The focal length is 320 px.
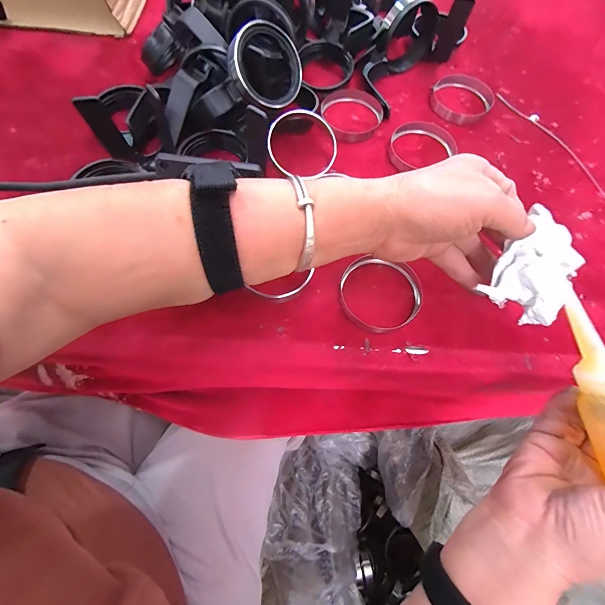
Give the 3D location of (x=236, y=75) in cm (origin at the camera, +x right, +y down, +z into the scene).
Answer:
(-6.2, -21.4, 29.9)

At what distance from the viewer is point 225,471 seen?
1.109 feet

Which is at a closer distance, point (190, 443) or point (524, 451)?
point (524, 451)

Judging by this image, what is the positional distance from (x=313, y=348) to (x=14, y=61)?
1.657ft

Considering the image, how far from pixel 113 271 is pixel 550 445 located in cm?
30.9

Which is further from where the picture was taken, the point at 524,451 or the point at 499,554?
the point at 524,451

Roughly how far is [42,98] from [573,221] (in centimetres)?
60.4

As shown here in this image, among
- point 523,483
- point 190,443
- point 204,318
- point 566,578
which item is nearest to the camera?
point 566,578

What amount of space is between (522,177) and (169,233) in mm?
379

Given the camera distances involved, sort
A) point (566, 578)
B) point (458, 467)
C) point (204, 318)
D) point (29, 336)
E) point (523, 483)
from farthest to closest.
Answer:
point (458, 467)
point (204, 318)
point (523, 483)
point (566, 578)
point (29, 336)

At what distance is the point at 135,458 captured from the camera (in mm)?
398

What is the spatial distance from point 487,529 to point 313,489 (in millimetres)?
310

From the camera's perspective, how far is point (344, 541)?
437 millimetres

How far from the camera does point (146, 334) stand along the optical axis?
0.877ft

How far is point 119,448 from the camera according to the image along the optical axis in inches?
15.45

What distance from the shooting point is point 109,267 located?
0.517ft

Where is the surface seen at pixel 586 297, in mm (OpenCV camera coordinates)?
(263, -4, 295)

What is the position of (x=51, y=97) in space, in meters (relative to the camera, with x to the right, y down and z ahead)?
(-0.289, -0.236, 0.366)

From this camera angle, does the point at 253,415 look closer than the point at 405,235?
No

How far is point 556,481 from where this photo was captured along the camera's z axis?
0.708 feet

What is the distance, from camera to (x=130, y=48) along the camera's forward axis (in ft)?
1.338

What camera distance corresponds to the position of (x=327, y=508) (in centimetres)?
45.2

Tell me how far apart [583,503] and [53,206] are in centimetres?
33.1
